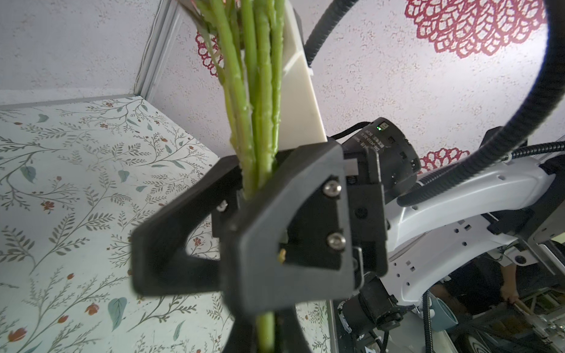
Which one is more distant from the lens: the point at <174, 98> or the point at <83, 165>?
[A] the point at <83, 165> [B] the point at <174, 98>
[B] the point at <174, 98>
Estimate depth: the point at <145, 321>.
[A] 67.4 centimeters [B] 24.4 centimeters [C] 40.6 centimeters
[B] 24.4 centimeters
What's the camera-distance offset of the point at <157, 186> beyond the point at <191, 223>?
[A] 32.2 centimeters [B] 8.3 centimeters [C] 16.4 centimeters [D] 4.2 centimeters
[A] 32.2 centimeters
